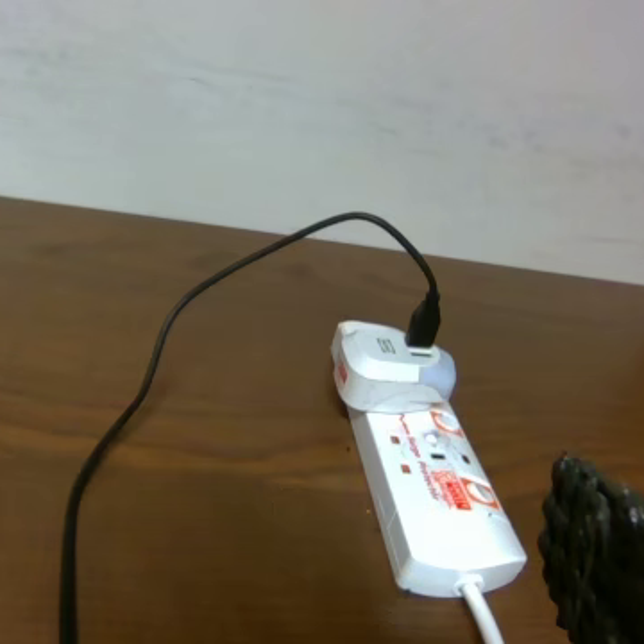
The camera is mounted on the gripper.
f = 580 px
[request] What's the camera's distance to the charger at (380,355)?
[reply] 13.5 inches
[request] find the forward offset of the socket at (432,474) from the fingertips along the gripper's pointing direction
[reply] 6.9 inches
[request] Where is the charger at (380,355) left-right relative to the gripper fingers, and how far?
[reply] 3.0 inches to the right
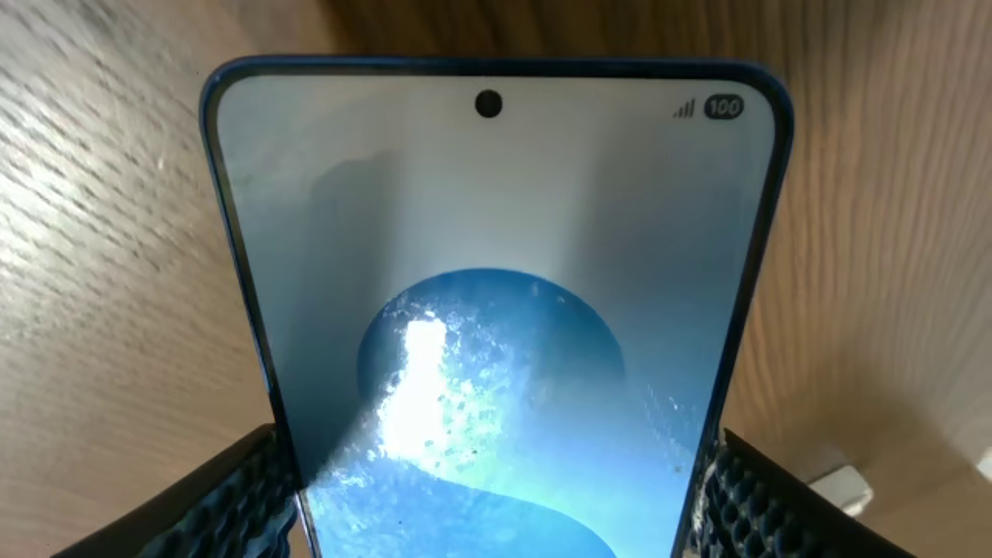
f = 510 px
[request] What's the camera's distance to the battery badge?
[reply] 2.4 inches
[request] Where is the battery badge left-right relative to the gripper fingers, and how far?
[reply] 1.1 inches to the right
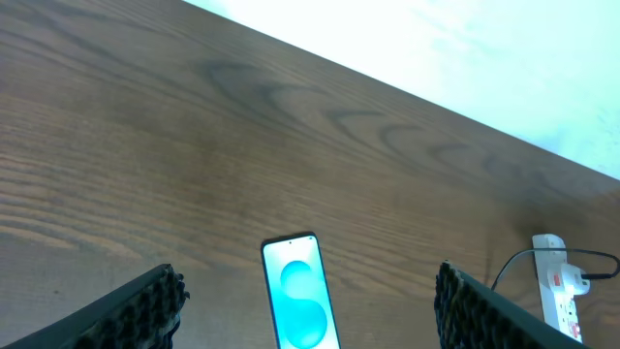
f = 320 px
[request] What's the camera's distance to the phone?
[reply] 14.8 inches
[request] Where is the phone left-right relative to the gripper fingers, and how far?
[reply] 0.6 inches to the left
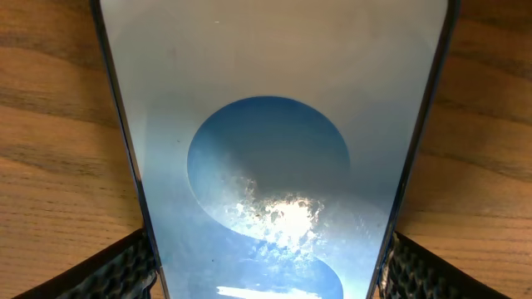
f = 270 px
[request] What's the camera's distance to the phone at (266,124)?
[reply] 2.7 inches
